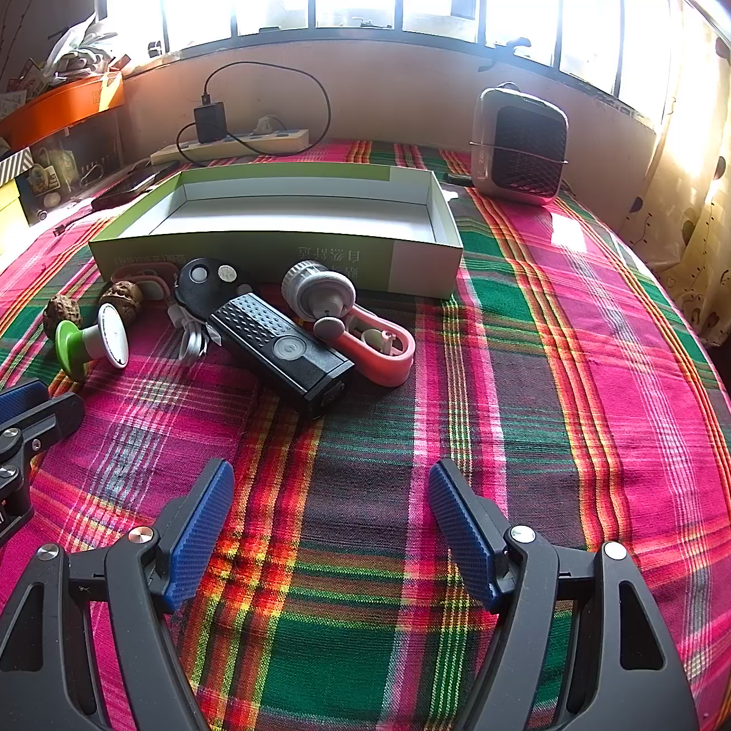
Edge to edge, the black remote at (307, 371) spans 1.0 inches.
In this photo, of the box at (379, 224) and the black remote at (307, 371), the one closer to the camera is the black remote.
